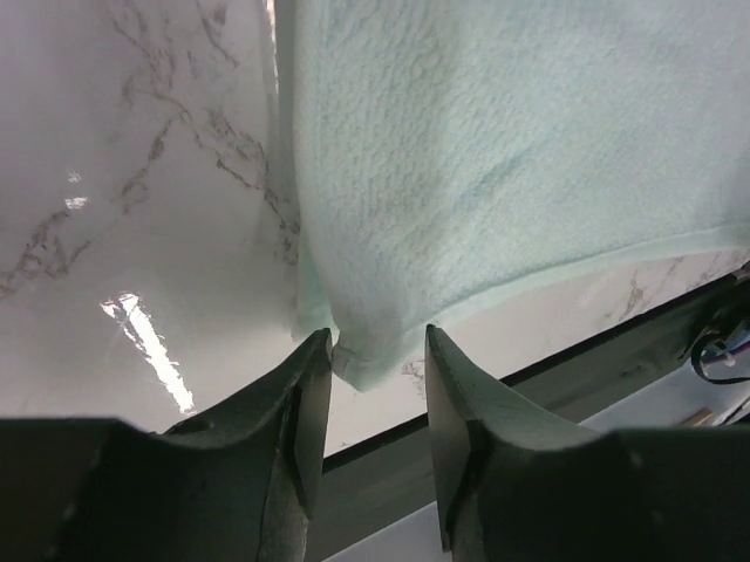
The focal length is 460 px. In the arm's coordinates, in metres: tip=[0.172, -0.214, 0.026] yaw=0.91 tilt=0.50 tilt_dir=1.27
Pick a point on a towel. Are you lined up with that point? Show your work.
Towel: at (496, 149)
Where the gripper would land: (364, 322)
Gap right in the image ≈ 0.049 m
Gap up in the image ≈ 0.049 m
Image right, in the arm's axes = (cos(yaw), sin(yaw)) = (cos(0.91), sin(0.91)) = (0.614, 0.790)
Image up, in the arm's axes = (-sin(yaw), cos(yaw)) = (-0.790, 0.614)
Move = gap right × image right + gap up × image up = 0.049 × (0.614, 0.790) + 0.049 × (-0.790, 0.614) = (-0.009, 0.069) m
New position = tip + move = (0.172, -0.214) + (-0.009, 0.069) = (0.163, -0.145) m
Length of the move = √((-0.009)² + 0.069²) = 0.070 m
Lined up (within 0.02 m)? 0.070 ≥ 0.02, so no
